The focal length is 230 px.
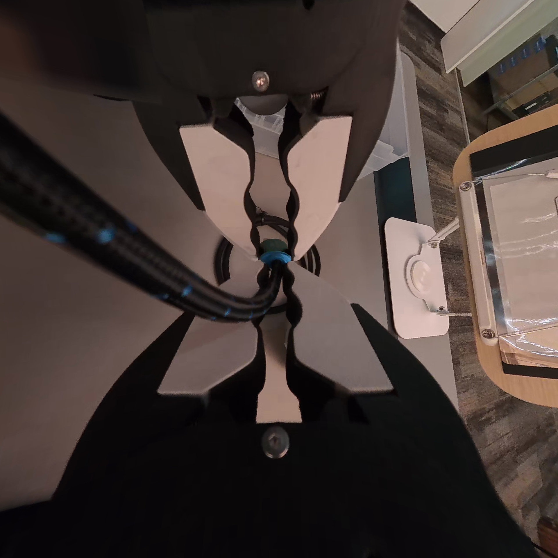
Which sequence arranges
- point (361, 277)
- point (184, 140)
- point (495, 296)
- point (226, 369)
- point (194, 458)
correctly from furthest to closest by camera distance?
1. point (361, 277)
2. point (495, 296)
3. point (184, 140)
4. point (226, 369)
5. point (194, 458)

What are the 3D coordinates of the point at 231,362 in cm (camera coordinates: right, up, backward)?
(-1.5, -2.6, -7.2)

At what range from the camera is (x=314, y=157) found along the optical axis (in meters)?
0.10

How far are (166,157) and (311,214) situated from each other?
0.239 ft

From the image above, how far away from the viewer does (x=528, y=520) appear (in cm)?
179.0

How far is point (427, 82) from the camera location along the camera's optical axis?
86.29 inches

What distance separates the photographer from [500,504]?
0.04 m

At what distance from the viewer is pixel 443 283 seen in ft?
1.60

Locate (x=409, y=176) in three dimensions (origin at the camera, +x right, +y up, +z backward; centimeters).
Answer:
(28.0, 21.9, -50.1)

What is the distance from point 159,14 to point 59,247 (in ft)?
0.77

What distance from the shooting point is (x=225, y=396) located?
0.218 feet

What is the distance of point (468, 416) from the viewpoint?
1.65m

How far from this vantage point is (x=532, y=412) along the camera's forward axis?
6.909 feet

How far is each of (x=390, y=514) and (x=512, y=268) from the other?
0.36m

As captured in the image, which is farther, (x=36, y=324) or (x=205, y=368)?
(x=36, y=324)

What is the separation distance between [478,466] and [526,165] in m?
0.39

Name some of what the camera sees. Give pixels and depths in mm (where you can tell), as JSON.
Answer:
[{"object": "white tabletop", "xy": [90, 166], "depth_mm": 242}, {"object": "coiled cable", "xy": [222, 262]}]
